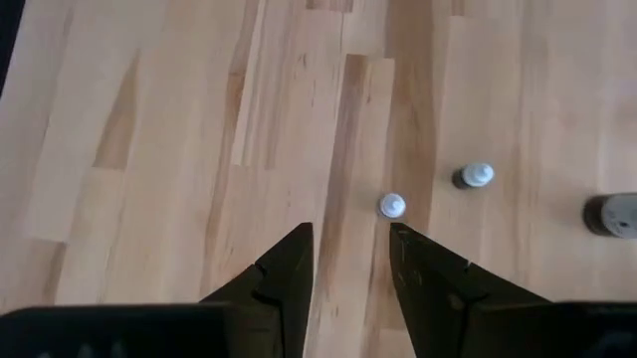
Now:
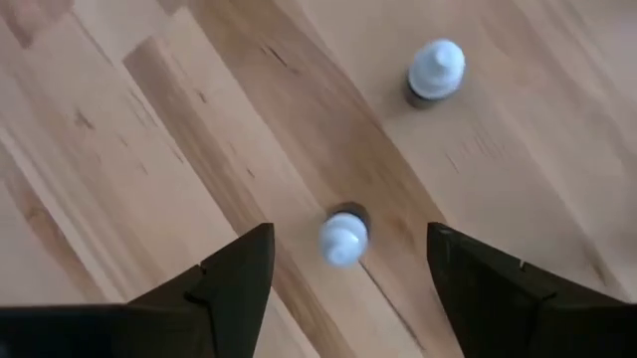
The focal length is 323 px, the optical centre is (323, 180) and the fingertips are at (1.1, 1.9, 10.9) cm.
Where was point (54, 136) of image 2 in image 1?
[281, 52]
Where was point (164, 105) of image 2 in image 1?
[349, 87]
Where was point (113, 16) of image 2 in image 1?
[360, 33]
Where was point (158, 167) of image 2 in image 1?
[320, 110]
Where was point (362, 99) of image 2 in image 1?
[434, 162]
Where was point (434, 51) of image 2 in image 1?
[484, 166]
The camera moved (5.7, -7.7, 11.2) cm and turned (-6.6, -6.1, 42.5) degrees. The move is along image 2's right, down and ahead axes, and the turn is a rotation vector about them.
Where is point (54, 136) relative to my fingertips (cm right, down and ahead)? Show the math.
Match in image 1: (281, 52)
Lens distortion: small
Corrected for the turn = (281, 52) rotated by (6.6, 6.1, -42.5) degrees = (221, 66)
Shift in x = 221 - 54 = 167 px
Pixels from centre = 221 - 323 = -102 px
Depth = (focal length · move right - pixels from centre · move ahead) / shift = (323 · 5.7 - (-102) · 11.2) / 167 = (1841.1 - (-1142.4)) / 167 = 2983.5 / 167 = 17.9 cm
Right of the camera ≈ -15.1 cm
Down from the camera ≈ -2.4 cm
Offset = (right, down, depth) - fingertips = (-15.1, -2.4, 17.9) - (1.1, 1.9, 10.9) = (-16.2, -4.3, 7.0) cm
Would closing now pinch that exact spot? no
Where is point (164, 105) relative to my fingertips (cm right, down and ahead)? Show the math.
Match in image 1: (349, 87)
Lens distortion: small
Corrected for the turn = (349, 87) rotated by (6.6, 6.1, -42.5) degrees = (296, 43)
Shift in x = 296 - 164 = 132 px
Pixels from centre = 296 - 323 = -27 px
Depth = (focal length · move right - pixels from centre · move ahead) / shift = (323 · 5.7 - (-27) · 11.2) / 132 = (1841.1 - (-302.4)) / 132 = 2143.5 / 132 = 16.2 cm
Right of the camera = (x - centre x) · depth / focal length = (164 - 323) · 16.2 / 323 = -8.0 cm
Down from the camera = (y - centre y) · depth / focal length = (105 - 180) · 16.2 / 323 = -3.8 cm
Offset = (right, down, depth) - fingertips = (-8.0, -3.8, 16.2) - (1.1, 1.9, 10.9) = (-9.1, -5.7, 5.3) cm
Would closing now pinch that exact spot? no
